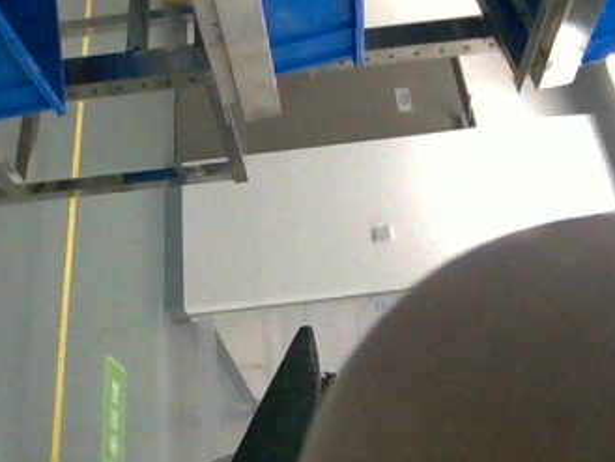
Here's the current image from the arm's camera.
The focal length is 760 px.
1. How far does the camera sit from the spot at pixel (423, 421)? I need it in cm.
7.2 centimetres.
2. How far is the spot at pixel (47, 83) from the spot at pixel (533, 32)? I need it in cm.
88.1 centimetres.
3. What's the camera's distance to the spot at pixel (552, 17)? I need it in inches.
47.8 inches.
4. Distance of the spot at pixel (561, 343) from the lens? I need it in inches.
2.8 inches.
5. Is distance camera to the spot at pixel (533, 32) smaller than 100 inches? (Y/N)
Y.
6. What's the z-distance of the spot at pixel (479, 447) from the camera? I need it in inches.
2.7 inches.
